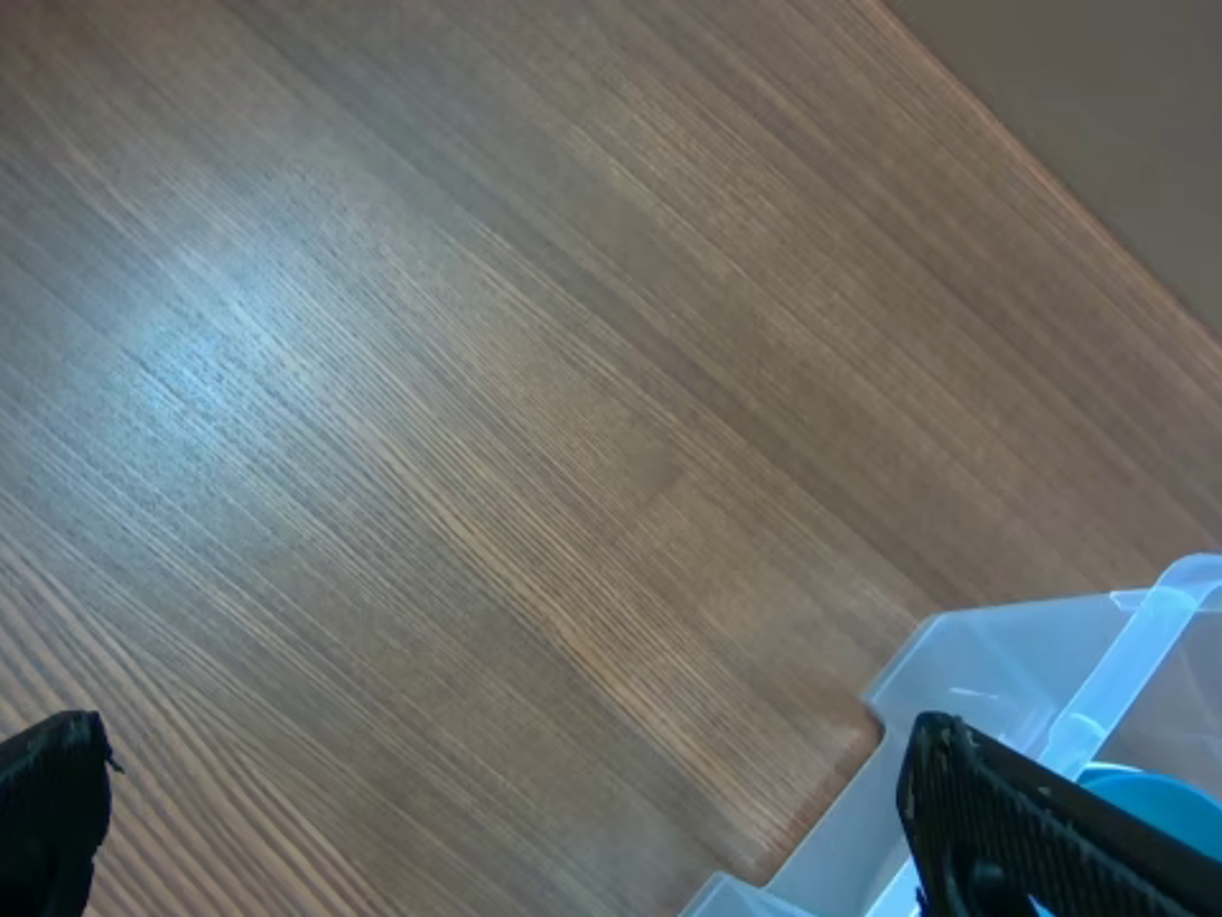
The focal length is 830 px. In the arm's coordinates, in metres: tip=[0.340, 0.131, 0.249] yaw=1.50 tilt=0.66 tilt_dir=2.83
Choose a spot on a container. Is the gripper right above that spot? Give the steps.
Container: at (1218, 704)
Where the gripper would land: (393, 650)
Gap right in the picture: about 0.309 m
Gap up in the picture: about -0.016 m
Picture right, in the arm's axes = (cos(yaw), sin(yaw)) = (cos(1.50), sin(1.50)) = (0.071, 0.997)
Picture up, in the arm's axes = (-sin(yaw), cos(yaw)) = (-0.997, 0.071)
Move = gap right * picture right + gap up * picture up = 0.309 * (0.071, 0.997) + (-0.016) * (-0.997, 0.071) = (0.038, 0.307) m
New position = tip + move = (0.340, 0.131) + (0.038, 0.307) = (0.378, 0.438) m
Length of the move = sqrt(0.038^2 + 0.307^2) = 0.309 m
Lined up (within 0.02 m)? 0.309 >= 0.02, so no
